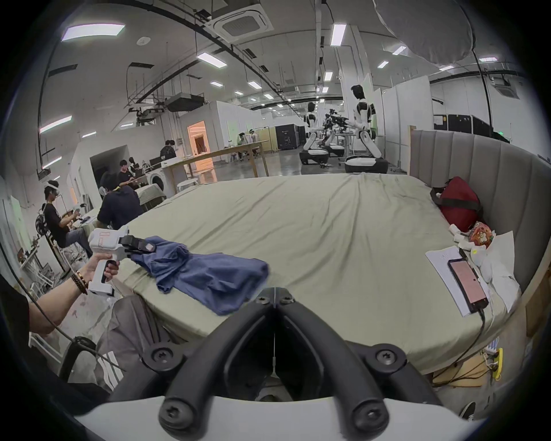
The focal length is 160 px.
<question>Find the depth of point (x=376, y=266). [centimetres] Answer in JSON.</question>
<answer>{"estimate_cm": 32.6}</answer>
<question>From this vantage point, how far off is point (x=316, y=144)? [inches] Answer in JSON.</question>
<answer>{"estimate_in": 152.8}</answer>
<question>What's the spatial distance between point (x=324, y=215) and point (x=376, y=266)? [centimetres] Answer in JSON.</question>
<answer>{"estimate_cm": 28.2}</answer>
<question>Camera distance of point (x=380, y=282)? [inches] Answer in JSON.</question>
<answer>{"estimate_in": 11.2}</answer>
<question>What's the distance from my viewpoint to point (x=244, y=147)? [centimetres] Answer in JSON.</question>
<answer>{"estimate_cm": 194.5}</answer>
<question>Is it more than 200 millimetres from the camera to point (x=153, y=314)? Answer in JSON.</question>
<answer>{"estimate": true}</answer>
